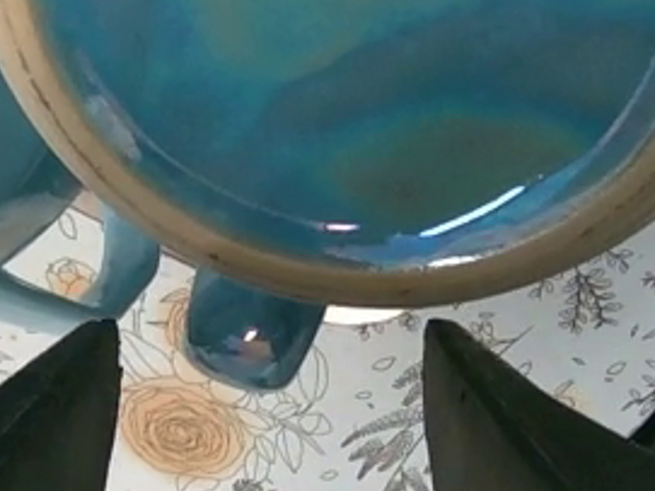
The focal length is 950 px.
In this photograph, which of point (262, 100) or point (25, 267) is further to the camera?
point (25, 267)

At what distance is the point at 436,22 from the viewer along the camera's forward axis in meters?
0.089

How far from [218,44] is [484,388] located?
51mm

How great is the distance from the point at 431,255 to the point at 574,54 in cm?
2.5

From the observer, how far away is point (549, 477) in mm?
88

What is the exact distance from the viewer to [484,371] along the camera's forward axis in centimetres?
12.2

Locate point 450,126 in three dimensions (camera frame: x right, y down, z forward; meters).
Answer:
(0.012, -0.012, 0.094)

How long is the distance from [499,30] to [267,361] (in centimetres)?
6.5

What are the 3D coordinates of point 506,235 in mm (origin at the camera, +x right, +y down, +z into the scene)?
(18, -1, 99)

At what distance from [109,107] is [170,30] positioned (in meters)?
0.011

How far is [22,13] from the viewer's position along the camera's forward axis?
92 millimetres

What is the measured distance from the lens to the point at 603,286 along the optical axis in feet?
0.781

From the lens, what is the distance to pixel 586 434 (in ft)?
0.330

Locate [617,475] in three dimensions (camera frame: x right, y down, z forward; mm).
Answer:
(27, 21, 89)

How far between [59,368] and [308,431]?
16.7 centimetres

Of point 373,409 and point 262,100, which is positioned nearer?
point 262,100

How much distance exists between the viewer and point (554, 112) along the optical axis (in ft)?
0.301

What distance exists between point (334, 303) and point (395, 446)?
178 millimetres

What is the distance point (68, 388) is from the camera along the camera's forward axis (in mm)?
114

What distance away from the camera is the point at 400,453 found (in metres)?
0.278
